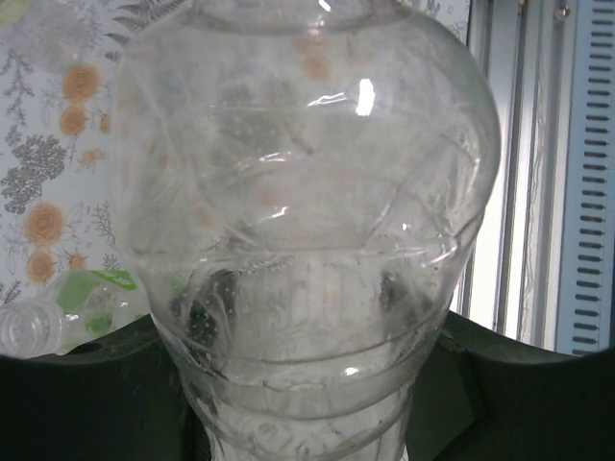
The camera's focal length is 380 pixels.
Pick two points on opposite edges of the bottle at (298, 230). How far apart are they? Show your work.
True size ≈ 32.8 cm
Edges: (114, 230), (478, 230)
Apparent size = 478 - 114 = 364 px
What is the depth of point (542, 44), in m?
0.333
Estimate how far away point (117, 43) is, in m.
0.378
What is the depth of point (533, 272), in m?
0.313
